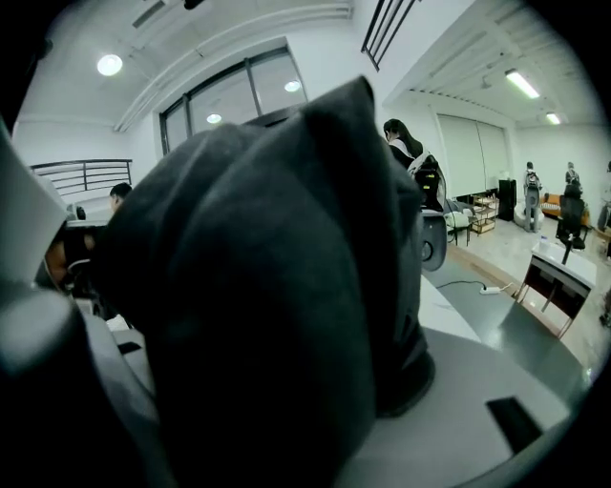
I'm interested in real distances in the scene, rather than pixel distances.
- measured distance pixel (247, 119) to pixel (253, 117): 0.4ft
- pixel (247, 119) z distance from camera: 7.3ft
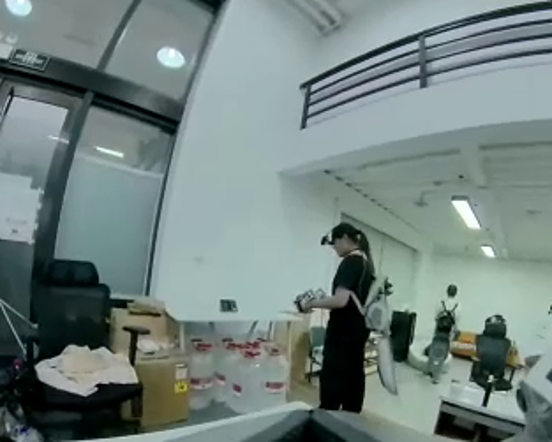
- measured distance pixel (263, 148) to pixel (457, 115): 6.7ft
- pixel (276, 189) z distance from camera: 10.5ft
